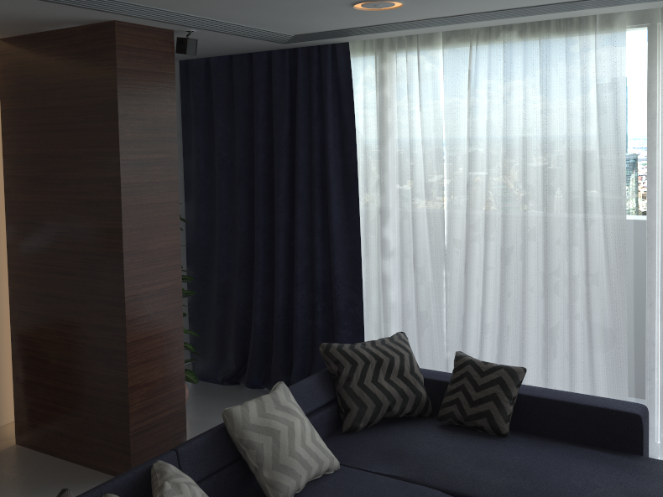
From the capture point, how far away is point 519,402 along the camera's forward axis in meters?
4.08

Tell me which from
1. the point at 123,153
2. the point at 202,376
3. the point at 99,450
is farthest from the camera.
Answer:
the point at 202,376

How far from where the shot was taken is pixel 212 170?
228 inches

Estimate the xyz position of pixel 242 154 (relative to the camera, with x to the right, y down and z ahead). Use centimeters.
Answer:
(-67, -71, 555)

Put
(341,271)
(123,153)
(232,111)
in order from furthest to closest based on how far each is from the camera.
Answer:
(232,111) > (341,271) > (123,153)

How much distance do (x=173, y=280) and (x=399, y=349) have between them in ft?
4.52

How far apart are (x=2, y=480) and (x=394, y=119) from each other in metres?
3.25

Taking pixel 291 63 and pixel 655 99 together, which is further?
pixel 291 63

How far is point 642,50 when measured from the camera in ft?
13.8

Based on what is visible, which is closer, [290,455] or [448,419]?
[290,455]

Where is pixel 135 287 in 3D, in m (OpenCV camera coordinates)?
(-1.09, 0.22, 4.14)

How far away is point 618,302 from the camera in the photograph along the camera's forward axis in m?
4.38

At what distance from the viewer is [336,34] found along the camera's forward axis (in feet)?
15.0

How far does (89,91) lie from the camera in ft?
13.2

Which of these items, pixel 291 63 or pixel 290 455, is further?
pixel 291 63

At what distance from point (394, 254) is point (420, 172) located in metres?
0.60

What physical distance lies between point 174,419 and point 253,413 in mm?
1279

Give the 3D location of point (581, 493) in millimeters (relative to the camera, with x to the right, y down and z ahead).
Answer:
(1081, 1057, 3351)

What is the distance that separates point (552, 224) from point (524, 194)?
24 cm

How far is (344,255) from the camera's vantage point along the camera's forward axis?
523 centimetres

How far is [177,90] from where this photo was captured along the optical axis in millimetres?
5774

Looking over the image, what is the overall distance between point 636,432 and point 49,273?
131 inches

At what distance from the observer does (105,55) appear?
393 cm
